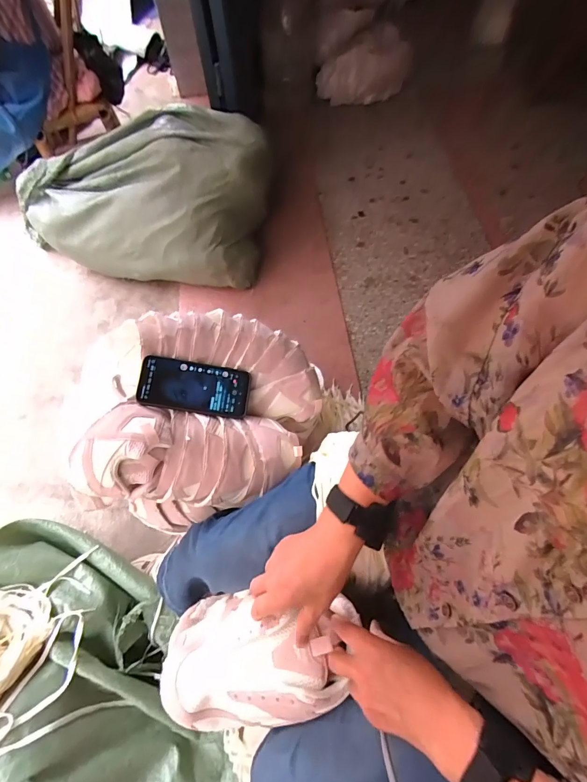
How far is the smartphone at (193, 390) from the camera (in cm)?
57.0
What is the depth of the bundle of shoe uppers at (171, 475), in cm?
54.5
